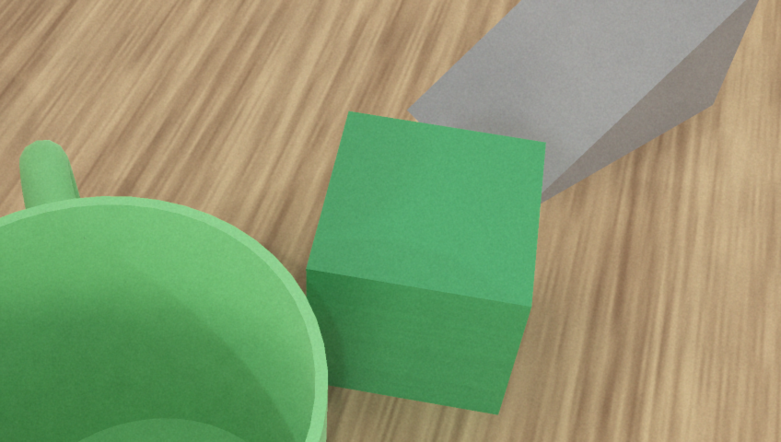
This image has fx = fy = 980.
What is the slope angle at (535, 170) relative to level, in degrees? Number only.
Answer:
0
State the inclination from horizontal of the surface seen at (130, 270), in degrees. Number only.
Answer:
89
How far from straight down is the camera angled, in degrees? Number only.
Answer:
39
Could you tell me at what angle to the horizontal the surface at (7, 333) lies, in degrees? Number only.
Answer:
89
